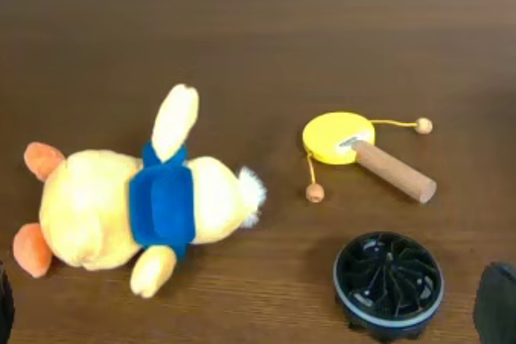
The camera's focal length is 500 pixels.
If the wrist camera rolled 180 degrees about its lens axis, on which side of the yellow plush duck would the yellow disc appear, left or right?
left
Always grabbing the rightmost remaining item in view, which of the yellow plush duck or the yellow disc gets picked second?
the yellow plush duck
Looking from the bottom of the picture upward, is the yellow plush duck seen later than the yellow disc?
no
